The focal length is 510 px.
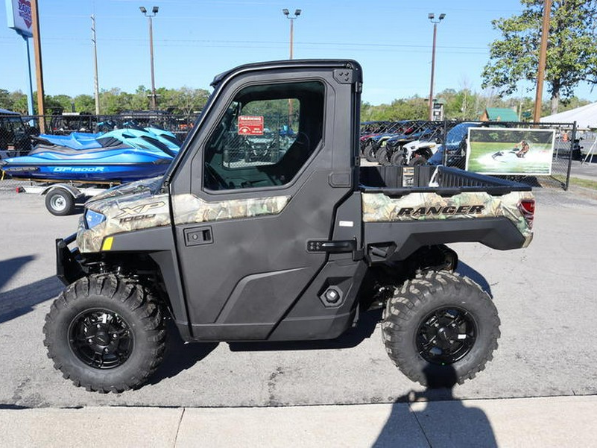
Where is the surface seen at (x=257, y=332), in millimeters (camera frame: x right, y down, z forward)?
(-274, 720, 3426)

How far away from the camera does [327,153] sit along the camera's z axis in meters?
3.24

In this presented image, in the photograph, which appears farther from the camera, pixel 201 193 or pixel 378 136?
pixel 378 136

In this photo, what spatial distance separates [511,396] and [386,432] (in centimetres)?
109

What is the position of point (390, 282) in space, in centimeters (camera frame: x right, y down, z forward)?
(74, 47, 415)

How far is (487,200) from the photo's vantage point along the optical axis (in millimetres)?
3617

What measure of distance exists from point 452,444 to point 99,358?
2.36m

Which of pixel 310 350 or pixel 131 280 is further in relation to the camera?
pixel 310 350

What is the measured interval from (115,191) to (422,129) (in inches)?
756

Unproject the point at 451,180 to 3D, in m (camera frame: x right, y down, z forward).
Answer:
(1.41, -0.41, 4.78)

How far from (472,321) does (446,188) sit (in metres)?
0.97

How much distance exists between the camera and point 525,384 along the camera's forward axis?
3.78m

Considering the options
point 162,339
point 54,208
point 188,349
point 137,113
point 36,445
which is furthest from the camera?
point 137,113

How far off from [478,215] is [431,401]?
1.31 metres

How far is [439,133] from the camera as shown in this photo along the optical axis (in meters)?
19.6

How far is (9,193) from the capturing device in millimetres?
13031

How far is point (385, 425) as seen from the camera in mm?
3168

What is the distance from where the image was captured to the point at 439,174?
16.3ft

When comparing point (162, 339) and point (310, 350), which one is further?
point (310, 350)

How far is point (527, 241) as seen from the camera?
12.3 ft

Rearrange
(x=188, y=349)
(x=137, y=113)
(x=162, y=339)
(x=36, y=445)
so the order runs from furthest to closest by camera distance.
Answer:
(x=137, y=113), (x=188, y=349), (x=162, y=339), (x=36, y=445)

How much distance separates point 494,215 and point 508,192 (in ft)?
0.67

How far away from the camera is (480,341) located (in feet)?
12.0
